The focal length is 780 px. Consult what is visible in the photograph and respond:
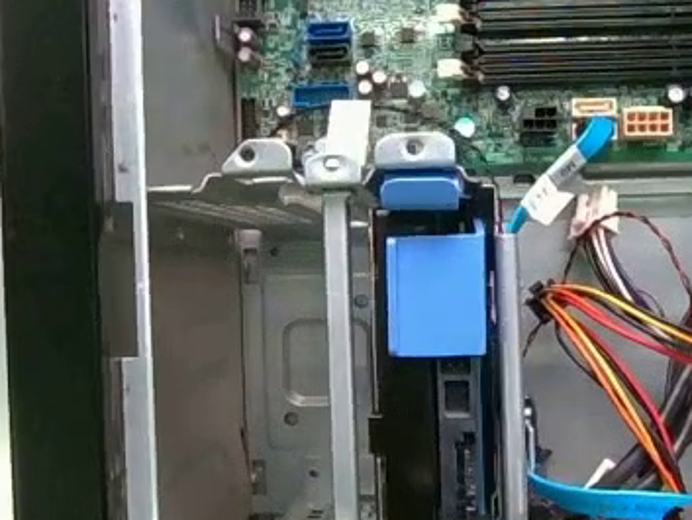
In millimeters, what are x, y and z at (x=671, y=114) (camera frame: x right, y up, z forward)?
(126, 57, 288)

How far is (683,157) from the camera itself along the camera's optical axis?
292 mm

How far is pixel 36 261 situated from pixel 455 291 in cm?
8.5

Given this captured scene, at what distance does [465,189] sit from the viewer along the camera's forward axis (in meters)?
0.169

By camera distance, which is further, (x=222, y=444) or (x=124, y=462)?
(x=222, y=444)

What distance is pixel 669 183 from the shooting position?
0.299 meters

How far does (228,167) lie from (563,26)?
17.6cm

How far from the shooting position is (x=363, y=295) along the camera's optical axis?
17.4cm

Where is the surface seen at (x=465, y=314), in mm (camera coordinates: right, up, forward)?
(26, -12, 165)

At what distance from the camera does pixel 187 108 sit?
0.879ft

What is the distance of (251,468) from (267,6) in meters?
0.184

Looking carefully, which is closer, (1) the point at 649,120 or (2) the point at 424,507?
(2) the point at 424,507

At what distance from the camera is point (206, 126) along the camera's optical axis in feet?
0.933

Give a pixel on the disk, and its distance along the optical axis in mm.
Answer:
[442,462], 170 mm

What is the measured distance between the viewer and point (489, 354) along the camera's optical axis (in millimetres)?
171

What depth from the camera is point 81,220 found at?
6.33 inches

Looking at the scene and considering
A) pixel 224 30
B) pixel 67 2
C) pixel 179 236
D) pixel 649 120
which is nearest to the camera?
pixel 67 2

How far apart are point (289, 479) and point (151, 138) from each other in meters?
0.157
